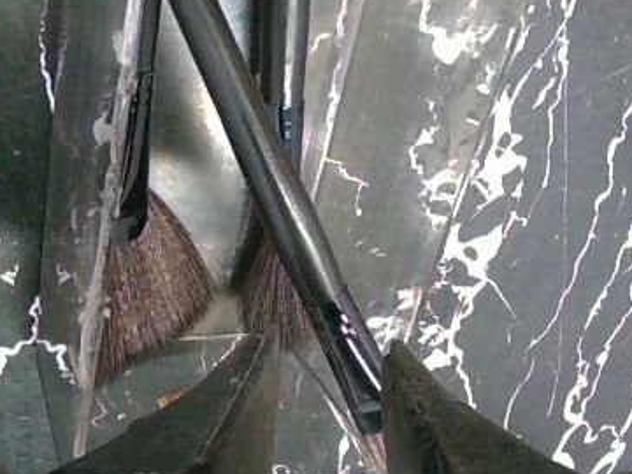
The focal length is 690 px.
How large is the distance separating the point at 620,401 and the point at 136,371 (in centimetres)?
27.1

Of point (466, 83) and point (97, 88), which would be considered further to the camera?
point (466, 83)

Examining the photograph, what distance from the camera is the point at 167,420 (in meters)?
0.10

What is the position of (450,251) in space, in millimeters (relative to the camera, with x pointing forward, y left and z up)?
(252, -49, -6)

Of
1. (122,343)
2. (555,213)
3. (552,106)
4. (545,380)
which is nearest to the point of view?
(122,343)

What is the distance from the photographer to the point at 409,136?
220mm

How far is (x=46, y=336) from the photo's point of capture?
0.626 feet

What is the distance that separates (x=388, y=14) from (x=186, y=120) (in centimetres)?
6.5

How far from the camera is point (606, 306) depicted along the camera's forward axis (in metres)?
0.32

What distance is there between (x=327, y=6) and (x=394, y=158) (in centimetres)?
5.5

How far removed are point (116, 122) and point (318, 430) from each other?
158 millimetres

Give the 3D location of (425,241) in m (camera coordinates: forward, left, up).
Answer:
(0.244, -0.039, -0.002)

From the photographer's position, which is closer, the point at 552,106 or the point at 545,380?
the point at 552,106

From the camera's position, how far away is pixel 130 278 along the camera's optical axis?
7.68 inches

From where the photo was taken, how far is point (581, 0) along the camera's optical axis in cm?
22.7

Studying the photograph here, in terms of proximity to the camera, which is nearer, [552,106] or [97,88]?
[97,88]

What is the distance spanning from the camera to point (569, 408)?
0.34m

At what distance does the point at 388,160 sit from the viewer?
0.725 ft

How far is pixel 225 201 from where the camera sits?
201 mm

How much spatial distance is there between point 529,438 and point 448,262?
0.446 feet

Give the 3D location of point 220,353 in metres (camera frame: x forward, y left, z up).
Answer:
(0.225, 0.031, -0.038)

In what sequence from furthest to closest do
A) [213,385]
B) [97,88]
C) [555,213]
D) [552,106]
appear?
[555,213], [552,106], [97,88], [213,385]

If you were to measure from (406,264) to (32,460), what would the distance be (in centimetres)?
13.7
